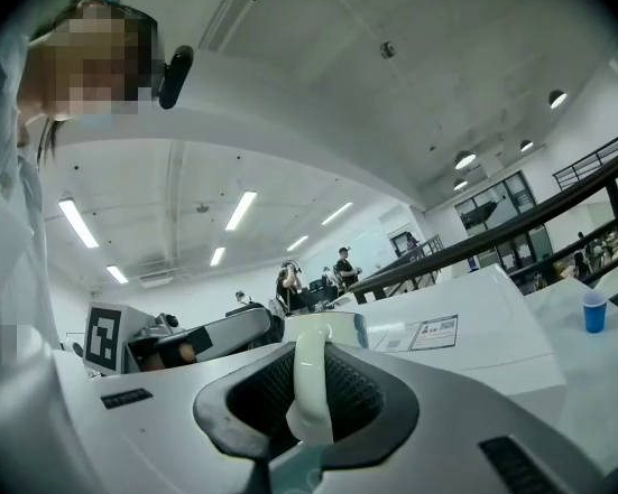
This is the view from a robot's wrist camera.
<question>Given the spot at x=205, y=176 and the spot at x=293, y=307, return the one closer to the camera.
A. the spot at x=205, y=176
B. the spot at x=293, y=307</question>
<answer>B</answer>
<question>Distance of the spot at x=187, y=130 from the lens?
A. 0.54 meters
B. 0.77 meters</question>
<answer>B</answer>
<question>Estimate the camera's range to the spot at x=425, y=124.
A. 2.01 meters
B. 2.83 meters</question>
<answer>B</answer>
<question>Camera distance of the spot at x=416, y=148?
A. 3.50 meters
B. 1.06 meters
C. 2.35 meters
D. 1.57 meters</question>
<answer>A</answer>
